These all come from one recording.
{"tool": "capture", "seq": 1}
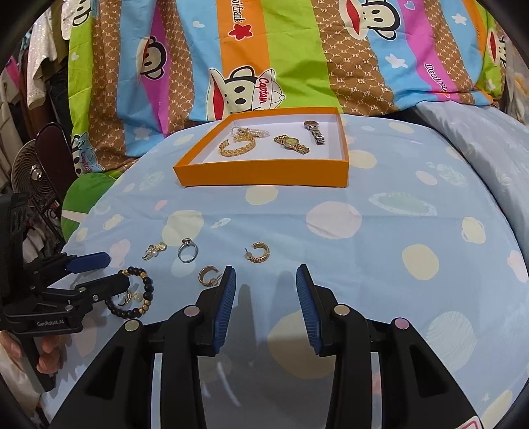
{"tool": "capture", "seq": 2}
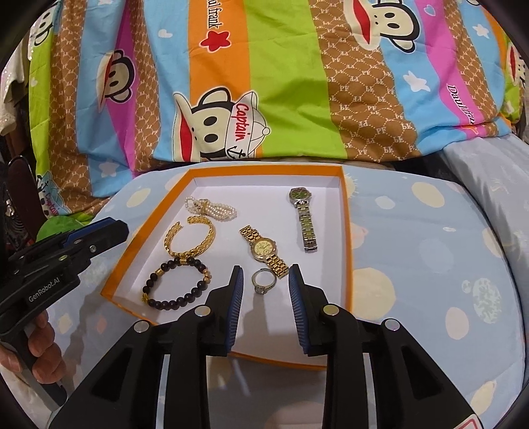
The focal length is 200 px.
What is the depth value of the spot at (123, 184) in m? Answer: 0.483
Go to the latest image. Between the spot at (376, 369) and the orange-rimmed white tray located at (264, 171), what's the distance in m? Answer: 0.235
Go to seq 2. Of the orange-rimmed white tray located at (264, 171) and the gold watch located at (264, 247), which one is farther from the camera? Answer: orange-rimmed white tray
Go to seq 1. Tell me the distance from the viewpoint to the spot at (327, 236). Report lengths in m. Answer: 0.162
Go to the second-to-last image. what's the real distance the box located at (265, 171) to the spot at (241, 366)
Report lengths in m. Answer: 0.178
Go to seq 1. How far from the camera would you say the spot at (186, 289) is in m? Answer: 0.152
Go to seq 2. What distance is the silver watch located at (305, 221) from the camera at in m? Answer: 0.200
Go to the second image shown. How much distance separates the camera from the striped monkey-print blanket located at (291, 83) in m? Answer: 0.316
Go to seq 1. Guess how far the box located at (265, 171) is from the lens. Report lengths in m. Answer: 0.210
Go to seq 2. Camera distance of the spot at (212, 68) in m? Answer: 0.330
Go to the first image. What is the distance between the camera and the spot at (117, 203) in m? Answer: 0.282
